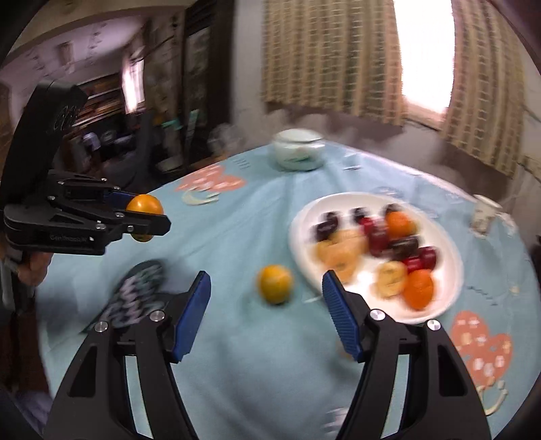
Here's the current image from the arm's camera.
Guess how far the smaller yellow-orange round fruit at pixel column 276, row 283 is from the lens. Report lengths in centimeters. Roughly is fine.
It's 20 centimeters away.
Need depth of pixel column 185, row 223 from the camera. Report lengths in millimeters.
322 millimeters.
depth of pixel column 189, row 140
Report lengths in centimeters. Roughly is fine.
Maybe 161 centimeters.
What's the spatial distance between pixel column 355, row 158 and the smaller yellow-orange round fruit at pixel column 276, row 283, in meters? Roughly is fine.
About 0.51 meters apart.
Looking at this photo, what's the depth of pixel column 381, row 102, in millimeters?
744 millimeters, roughly.
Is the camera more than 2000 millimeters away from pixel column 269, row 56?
No
